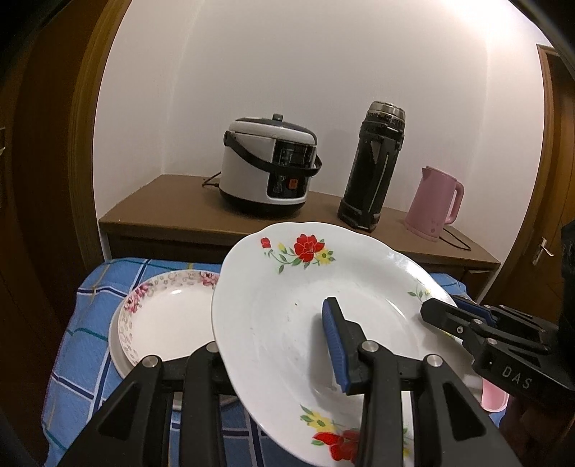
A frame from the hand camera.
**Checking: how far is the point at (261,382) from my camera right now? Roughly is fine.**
Approximately 67 mm.

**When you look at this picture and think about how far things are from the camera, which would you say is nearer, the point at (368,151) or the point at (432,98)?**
The point at (368,151).

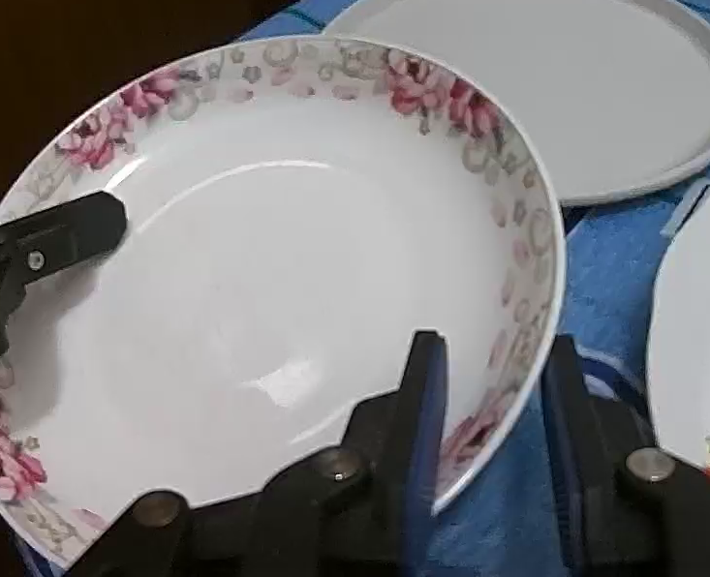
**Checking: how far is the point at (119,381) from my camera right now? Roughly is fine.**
Approximately 161 mm.

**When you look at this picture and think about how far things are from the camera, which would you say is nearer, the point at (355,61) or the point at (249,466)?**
The point at (249,466).

